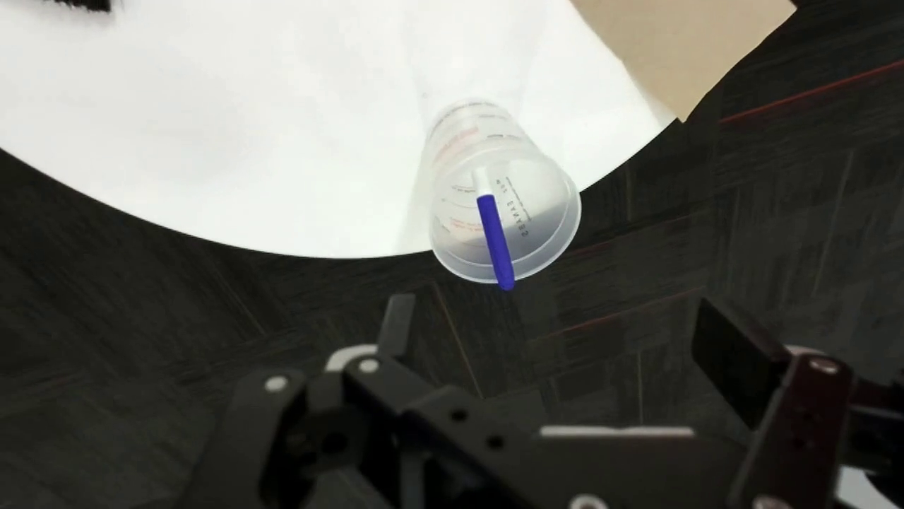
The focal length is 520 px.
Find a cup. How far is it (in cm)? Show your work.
Location: (463, 205)
Edges: (427, 139), (549, 265)
Span in pixels = √((549 − 427)² + (265 − 139)²) = 175 px
True span ≈ 11.8 cm
Distance from the camera = focal length × true span ÷ span in pixels = 520 × 11.8 ÷ 175 = 35.1 cm
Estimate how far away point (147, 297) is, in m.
1.34
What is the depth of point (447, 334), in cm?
163.4
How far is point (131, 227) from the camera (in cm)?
120.3
